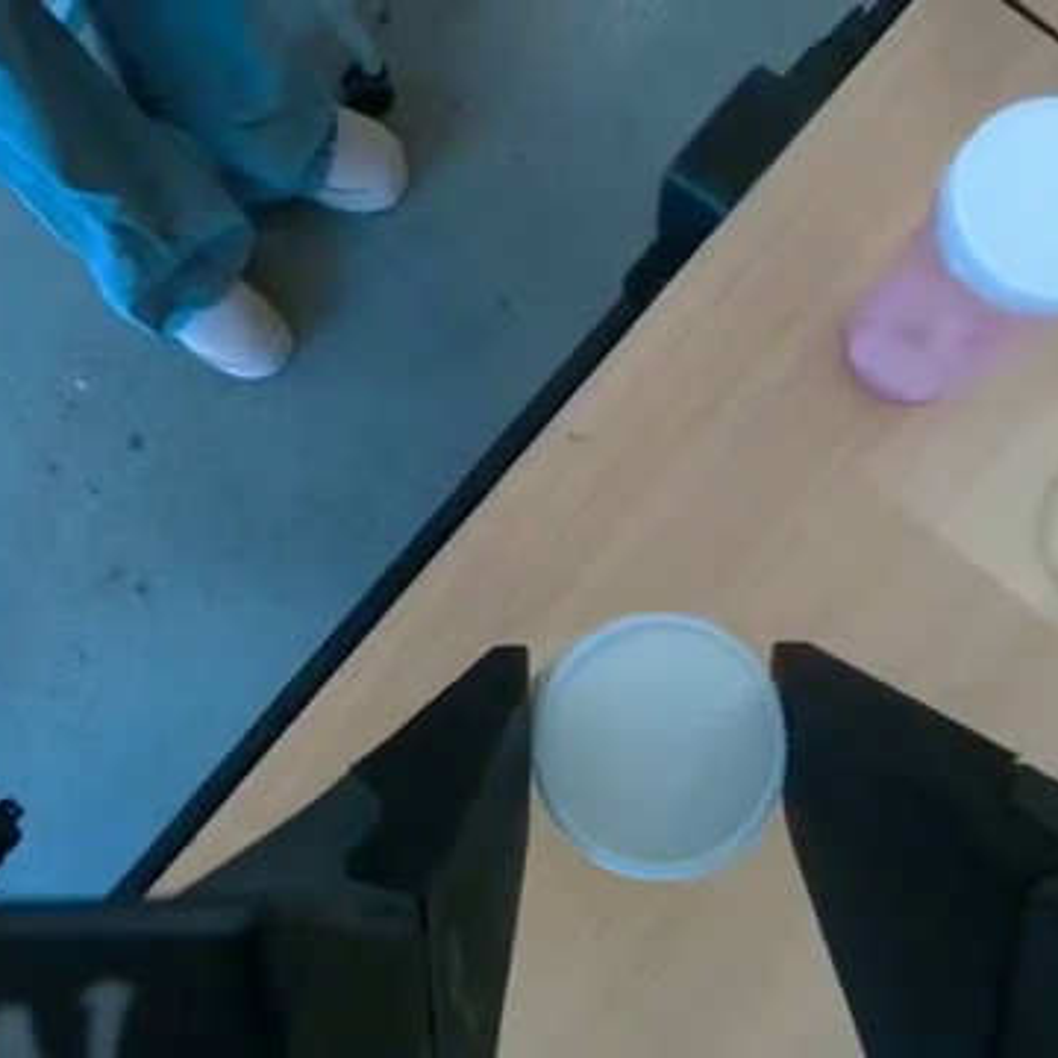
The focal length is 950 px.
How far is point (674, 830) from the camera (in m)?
0.091
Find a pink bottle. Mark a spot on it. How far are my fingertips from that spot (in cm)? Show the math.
Where the fingertips would meet: at (661, 678), depth ≈ 10.9 cm
Pink bottle: at (1038, 236), depth ≈ 11.0 cm
Ahead = object depth - fingertip depth = 11.0 - 10.9 = 0.1 cm
Right of the fingertips ≈ 4.5 cm
Down from the fingertips ≈ -5.2 cm
Distance = √(ahead² + right² + down²) = √(0.1² + 4.5² + (-5.2)²) = 6.9 cm
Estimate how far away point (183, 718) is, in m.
1.071
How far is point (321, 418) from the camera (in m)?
1.111
